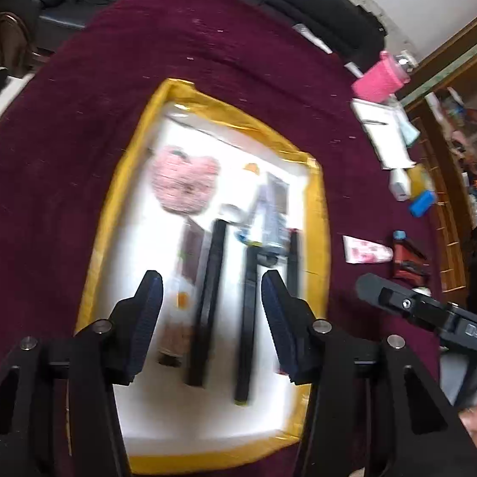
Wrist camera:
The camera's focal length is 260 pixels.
- If I poke the right side of the orange-capped bottle at (252, 169), as seen in the image, does it move closer to the pink cup?
- no
- Suppose the image is cut down the middle and the two halves trade places. Would the pink cup then sit in the right-hand half?
- no
- If this photo were turned upside down, would the orange-capped bottle at (252, 169) show up to the left or right of the pink-and-white tube?
- right
- If you crop this photo from the top edge downward, is the pink fluffy pouch the last of the two to be cut away, compared with the pink cup?
- yes
- After a horizontal mirror of the image, is the grey packet at (273, 207) found to the left or right of the pink-and-white tube?
- right
